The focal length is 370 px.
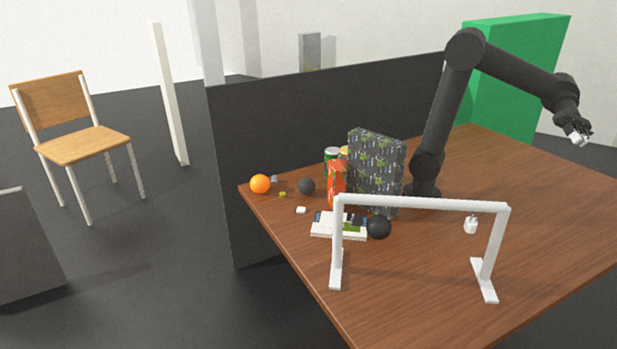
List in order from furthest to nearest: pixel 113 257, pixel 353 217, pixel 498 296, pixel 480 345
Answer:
pixel 113 257, pixel 353 217, pixel 498 296, pixel 480 345

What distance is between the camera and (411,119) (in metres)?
2.127

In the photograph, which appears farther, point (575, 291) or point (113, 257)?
point (113, 257)

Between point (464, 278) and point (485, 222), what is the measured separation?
0.968 ft

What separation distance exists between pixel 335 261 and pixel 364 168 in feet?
1.153

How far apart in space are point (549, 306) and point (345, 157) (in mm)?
745

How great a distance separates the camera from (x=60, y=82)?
2.330 metres

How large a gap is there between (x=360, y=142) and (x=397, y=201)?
1.133ft

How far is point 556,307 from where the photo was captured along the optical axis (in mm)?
1737

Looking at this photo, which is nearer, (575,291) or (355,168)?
(575,291)

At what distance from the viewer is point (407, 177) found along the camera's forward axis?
1.482 metres

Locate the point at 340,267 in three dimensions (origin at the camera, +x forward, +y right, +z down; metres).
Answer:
(1.033, 0.091, 0.261)

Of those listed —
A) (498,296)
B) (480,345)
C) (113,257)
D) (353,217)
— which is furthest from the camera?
(113,257)

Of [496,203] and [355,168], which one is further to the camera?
[355,168]

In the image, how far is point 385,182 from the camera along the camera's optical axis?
1.181 m

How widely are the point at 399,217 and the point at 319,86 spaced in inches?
30.93

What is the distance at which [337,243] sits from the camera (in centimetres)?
98.2

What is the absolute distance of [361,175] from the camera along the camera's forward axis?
48.91 inches

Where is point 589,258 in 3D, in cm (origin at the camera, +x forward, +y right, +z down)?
(106.5, 81.5, 24.4)

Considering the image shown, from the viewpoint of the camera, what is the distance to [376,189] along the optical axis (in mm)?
1219

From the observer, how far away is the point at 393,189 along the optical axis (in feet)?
3.852

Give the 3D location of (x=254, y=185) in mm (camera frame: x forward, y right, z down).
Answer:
(1360, -201, 42)

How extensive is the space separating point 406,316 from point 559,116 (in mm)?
734
